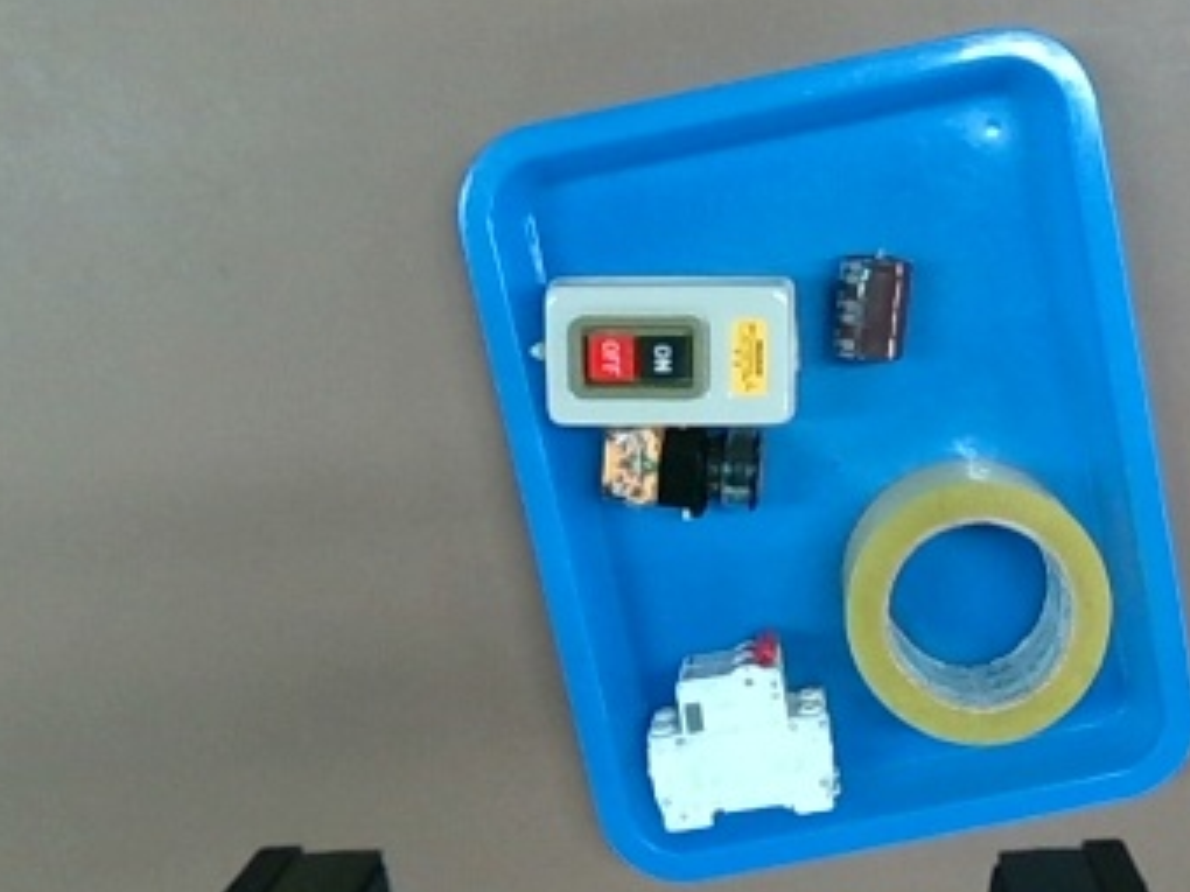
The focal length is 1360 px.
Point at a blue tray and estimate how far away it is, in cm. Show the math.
Location: (950, 155)
Opposite edges: (760, 81), (916, 835)
Size in pixels = sqrt((916 - 760)^2 + (835 - 81)^2) = 770 px
Real size: about 32.6 cm
Depth = focal length * real size / size in pixels = 1360 * 32.6 / 770 = 57.6 cm
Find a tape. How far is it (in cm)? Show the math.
Location: (988, 704)
Opposite edges: (978, 463), (978, 743)
Size in pixels = 743 - 463 = 280 px
Real size: about 11.7 cm
Depth = focal length * real size / size in pixels = 1360 * 11.7 / 280 = 56.8 cm
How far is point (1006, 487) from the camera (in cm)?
54.5
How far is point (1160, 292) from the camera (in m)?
0.580
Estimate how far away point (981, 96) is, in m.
0.563
